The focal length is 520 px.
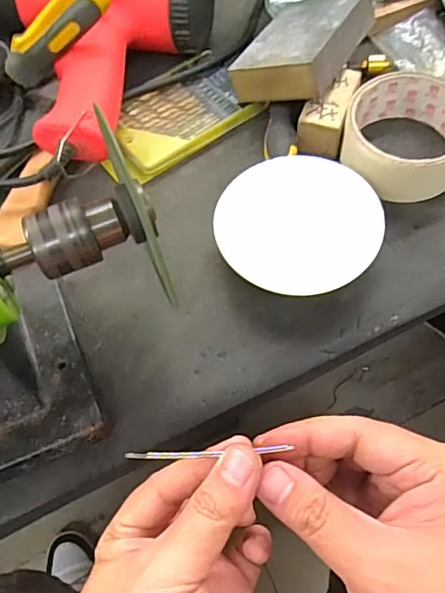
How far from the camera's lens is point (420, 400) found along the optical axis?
3.444ft

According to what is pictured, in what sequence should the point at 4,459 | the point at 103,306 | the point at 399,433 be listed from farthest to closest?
the point at 103,306
the point at 4,459
the point at 399,433

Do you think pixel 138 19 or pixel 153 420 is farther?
pixel 138 19

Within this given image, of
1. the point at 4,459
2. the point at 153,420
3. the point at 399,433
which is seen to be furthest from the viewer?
the point at 153,420

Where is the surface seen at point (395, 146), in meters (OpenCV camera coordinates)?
(0.127, -0.110, 0.394)

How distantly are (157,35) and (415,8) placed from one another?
0.707 feet

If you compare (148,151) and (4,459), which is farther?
(148,151)

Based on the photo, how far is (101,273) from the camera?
0.36 metres

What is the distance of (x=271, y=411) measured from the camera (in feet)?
3.39

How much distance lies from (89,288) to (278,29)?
0.24 meters

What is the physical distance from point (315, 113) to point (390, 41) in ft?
0.42

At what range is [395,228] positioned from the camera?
360 millimetres

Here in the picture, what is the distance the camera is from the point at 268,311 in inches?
13.27

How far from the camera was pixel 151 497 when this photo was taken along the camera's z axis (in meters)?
0.23

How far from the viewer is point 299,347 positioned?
0.33m

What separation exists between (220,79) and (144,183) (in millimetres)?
107

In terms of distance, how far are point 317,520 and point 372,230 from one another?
18.9 centimetres

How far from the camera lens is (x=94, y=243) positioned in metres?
0.26

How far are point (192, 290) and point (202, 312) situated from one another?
0.059ft

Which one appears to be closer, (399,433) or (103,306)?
(399,433)

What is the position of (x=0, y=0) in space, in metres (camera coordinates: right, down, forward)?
(-0.177, -0.236, 0.433)

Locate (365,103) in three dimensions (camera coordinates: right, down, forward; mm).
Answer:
(104, -139, 390)

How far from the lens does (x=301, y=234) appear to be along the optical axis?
1.099 feet
